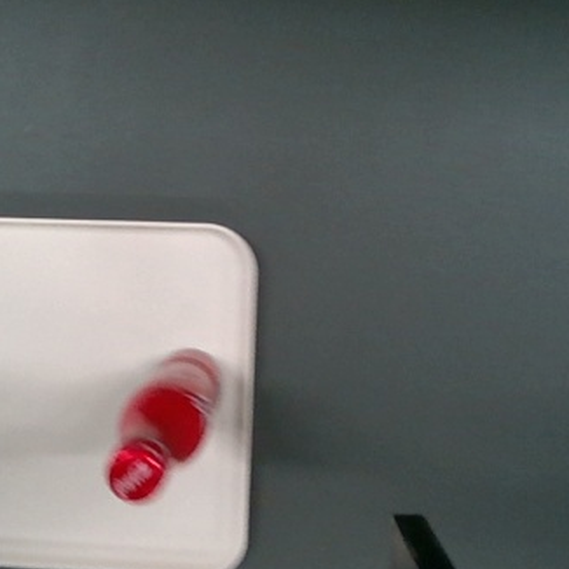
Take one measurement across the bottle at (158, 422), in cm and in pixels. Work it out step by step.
True size ≈ 4.7 cm
Opposite edges: (125, 406), (200, 444)
Size in the image = √((200 − 125)² + (444 − 406)²) = 84 px
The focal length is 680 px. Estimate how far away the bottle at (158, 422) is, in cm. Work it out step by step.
Distance = focal length × true size / size in the image = 680 × 4.7 / 84 = 38.0 cm
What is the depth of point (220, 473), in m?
0.50
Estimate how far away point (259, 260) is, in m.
0.49
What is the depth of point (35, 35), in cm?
47.6
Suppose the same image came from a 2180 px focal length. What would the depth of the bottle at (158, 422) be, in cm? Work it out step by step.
Distance = focal length × true size / size in the image = 2180 × 4.7 / 84 = 122.0 cm
